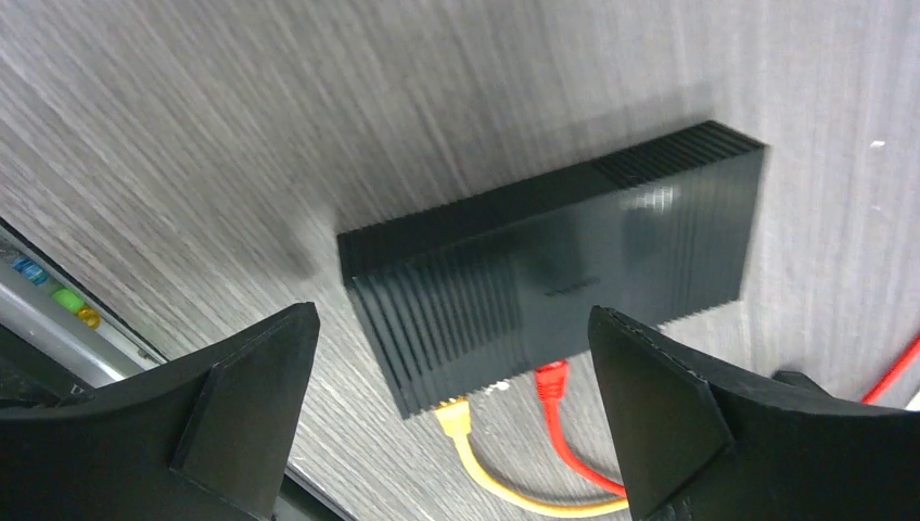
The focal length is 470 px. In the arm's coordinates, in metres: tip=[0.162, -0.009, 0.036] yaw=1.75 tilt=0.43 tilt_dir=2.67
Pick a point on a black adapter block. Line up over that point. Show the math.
Black adapter block: pixel (477, 277)
Spot straight below the gripper: (449, 317)
Gap right in the image ≈ 0.009 m
Gap up in the image ≈ 0.014 m
Image right, in the arm's axes = (cos(yaw), sin(yaw)) = (cos(1.75), sin(1.75)) = (-0.178, 0.984)
Image up, in the arm's axes = (-sin(yaw), cos(yaw)) = (-0.984, -0.178)
Move = gap right × image right + gap up × image up = 0.009 × (-0.178, 0.984) + 0.014 × (-0.984, -0.178) = (-0.015, 0.006) m
New position = tip + move = (0.162, -0.009) + (-0.015, 0.006) = (0.147, -0.003) m
Length of the move = √((-0.015)² + 0.006²) = 0.016 m
Lined up before the move (within 0.02 m)? 0.016 < 0.02, so yes
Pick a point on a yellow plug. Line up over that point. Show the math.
Yellow plug: pixel (451, 413)
Spot straight below the gripper: (449, 317)
Gap right in the image ≈ 0.002 m
Gap up in the image ≈ -0.055 m
Image right, in the arm's axes = (cos(yaw), sin(yaw)) = (cos(1.75), sin(1.75)) = (-0.178, 0.984)
Image up, in the arm's axes = (-sin(yaw), cos(yaw)) = (-0.984, -0.178)
Move = gap right × image right + gap up × image up = 0.002 × (-0.178, 0.984) + (-0.055) × (-0.984, -0.178) = (0.054, 0.012) m
New position = tip + move = (0.162, -0.009) + (0.054, 0.012) = (0.216, 0.003) m
Length of the move = √(0.054² + 0.012²) = 0.055 m
Lined up before the move (within 0.02 m)? 0.055 ≥ 0.02, so no
